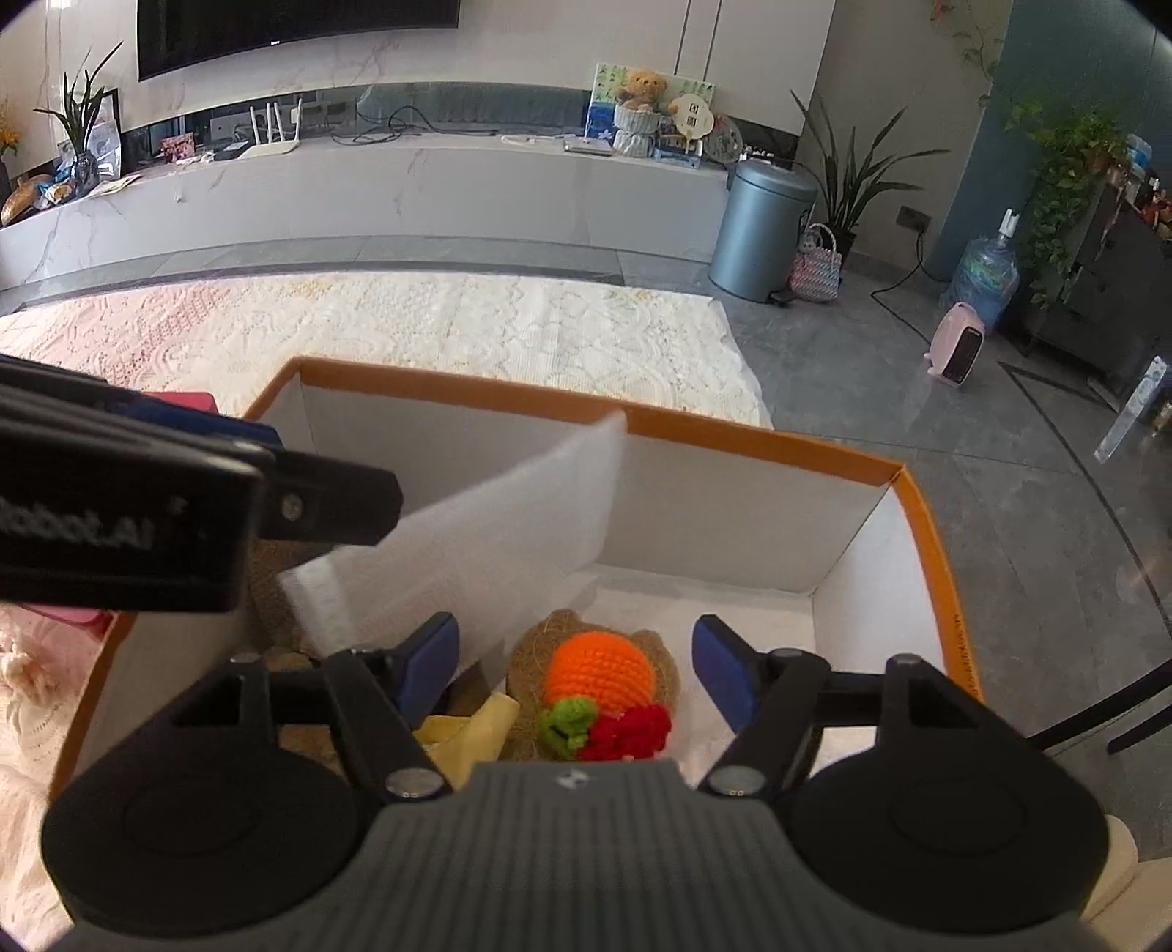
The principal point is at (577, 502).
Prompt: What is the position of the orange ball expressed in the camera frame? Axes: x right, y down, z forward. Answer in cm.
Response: 0.8, 5.9, 18.4

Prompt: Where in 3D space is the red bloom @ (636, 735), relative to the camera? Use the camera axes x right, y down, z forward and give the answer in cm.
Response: 2.0, 8.2, 17.3

